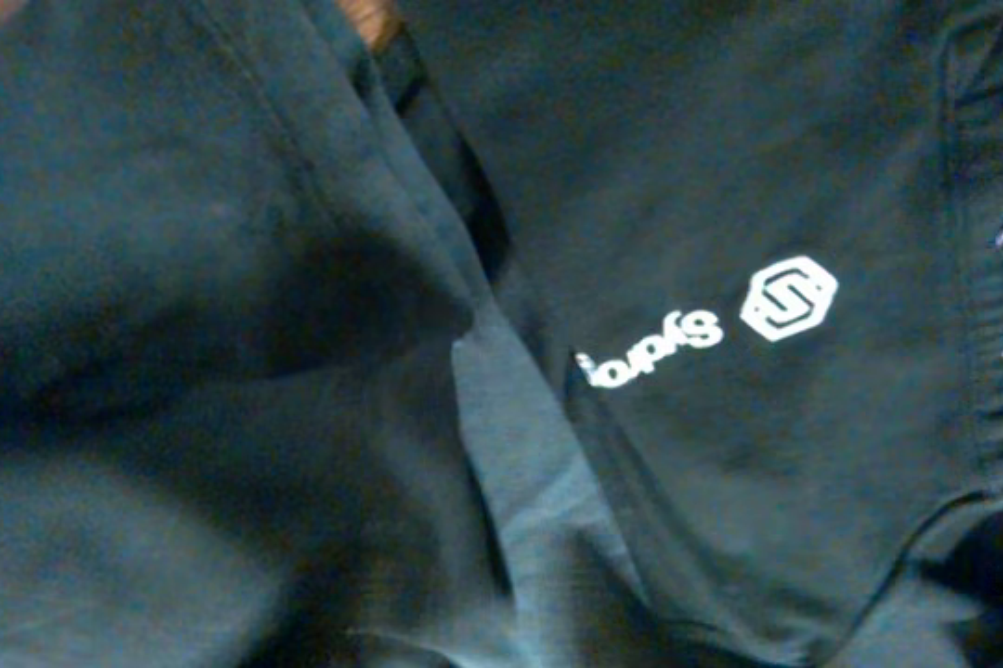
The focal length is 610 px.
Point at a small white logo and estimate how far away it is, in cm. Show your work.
Location: (795, 286)
Edge pixels: (742, 314), (836, 280)
Span in the image = √((836 − 742)² + (314 − 280)²) = 100 px
Actual span ≈ 2.6 cm
Distance from the camera = focal length × actual span ÷ span in the image = 610 × 2.6 ÷ 100 = 15.9 cm
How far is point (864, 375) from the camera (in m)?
0.17
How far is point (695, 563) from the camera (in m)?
0.21
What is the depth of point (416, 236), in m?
0.16
